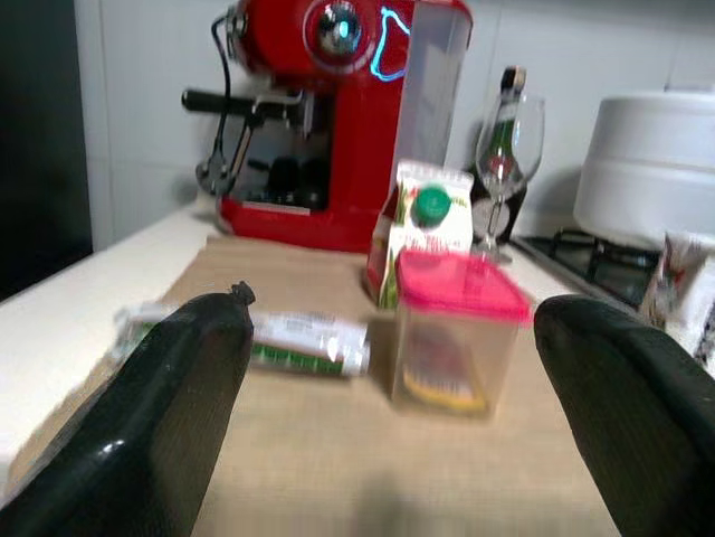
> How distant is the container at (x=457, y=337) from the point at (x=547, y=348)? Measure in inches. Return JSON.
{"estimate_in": 4.0}
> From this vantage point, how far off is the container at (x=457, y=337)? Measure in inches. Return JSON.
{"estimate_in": 7.7}
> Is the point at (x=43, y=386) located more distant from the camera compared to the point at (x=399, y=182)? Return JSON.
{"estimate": false}
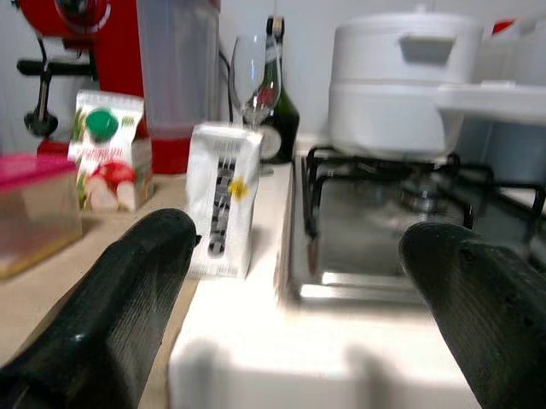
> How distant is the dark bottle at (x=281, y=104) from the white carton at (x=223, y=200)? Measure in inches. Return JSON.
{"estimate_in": 13.8}
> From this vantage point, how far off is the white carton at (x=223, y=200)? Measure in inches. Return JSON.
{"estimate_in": 8.3}
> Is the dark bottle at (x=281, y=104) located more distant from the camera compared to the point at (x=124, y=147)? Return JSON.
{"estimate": true}
